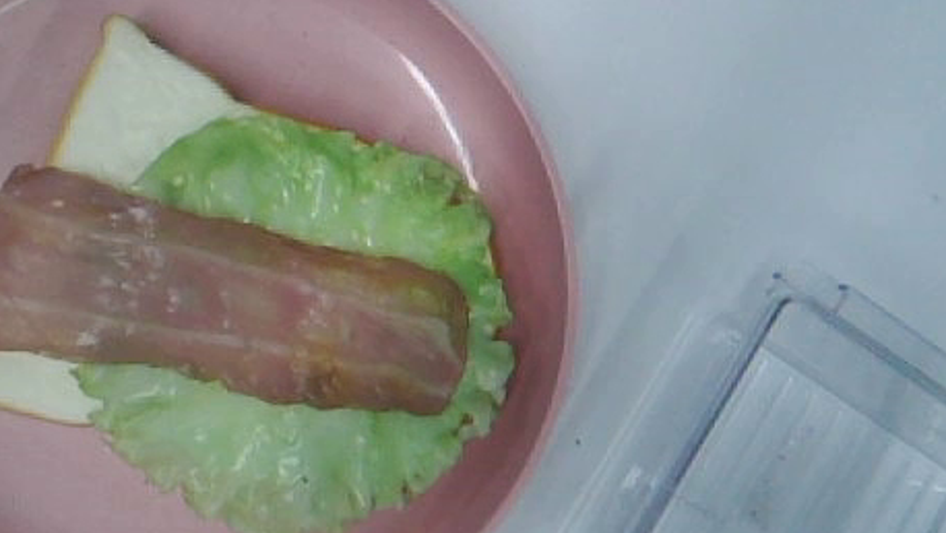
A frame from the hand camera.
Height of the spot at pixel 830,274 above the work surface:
0.0 inches
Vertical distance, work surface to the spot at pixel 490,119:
0.7 inches
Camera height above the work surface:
12.3 inches
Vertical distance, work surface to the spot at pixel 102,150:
1.0 inches
